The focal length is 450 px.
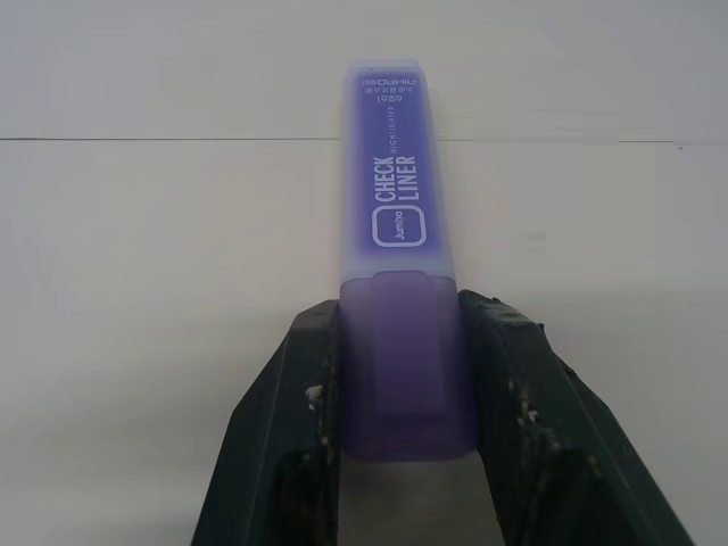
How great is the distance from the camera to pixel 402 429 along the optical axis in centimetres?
7.6

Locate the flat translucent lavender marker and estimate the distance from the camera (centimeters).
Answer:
(396, 216), 10.3 centimeters

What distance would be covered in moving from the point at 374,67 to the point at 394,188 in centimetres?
4.8

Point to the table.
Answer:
(147, 284)

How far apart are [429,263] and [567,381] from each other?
0.04 meters

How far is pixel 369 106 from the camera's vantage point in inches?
4.78

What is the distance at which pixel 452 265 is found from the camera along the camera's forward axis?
98 mm

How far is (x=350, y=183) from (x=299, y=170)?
3.8 cm

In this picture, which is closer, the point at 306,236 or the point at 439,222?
the point at 439,222

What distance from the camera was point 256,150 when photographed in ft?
0.48

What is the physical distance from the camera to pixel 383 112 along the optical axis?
121 millimetres

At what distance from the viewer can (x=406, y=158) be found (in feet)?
0.37

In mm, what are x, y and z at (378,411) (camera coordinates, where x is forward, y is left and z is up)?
(77, -2, -23)

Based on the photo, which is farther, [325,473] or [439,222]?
[439,222]

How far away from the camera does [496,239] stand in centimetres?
13.3

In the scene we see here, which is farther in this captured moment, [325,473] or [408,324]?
[408,324]

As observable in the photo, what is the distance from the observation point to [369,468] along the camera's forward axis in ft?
0.32

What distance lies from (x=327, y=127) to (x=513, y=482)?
4.81 inches

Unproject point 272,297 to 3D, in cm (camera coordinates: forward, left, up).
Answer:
(12.0, 2.4, -0.6)
